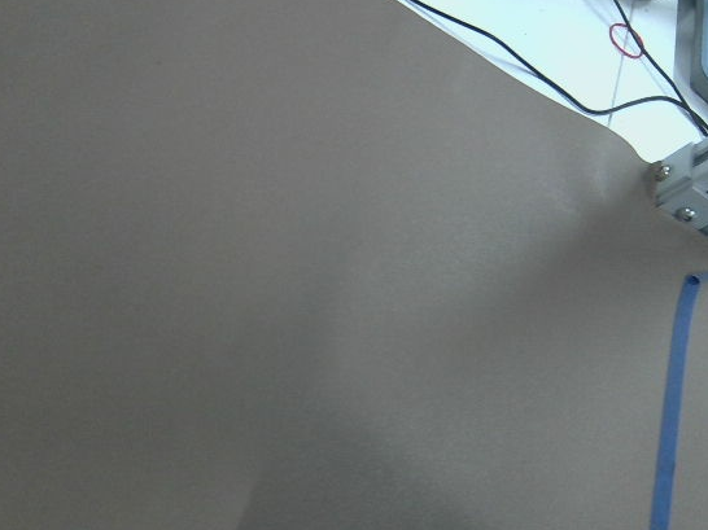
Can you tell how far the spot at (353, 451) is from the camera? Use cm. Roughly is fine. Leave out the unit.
21
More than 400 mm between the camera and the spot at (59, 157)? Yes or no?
no
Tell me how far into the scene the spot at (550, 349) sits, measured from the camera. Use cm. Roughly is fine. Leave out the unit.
26
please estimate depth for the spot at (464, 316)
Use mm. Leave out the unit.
252
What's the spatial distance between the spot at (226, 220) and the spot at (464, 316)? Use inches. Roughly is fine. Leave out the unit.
4
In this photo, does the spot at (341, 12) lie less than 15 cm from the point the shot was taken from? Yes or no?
no
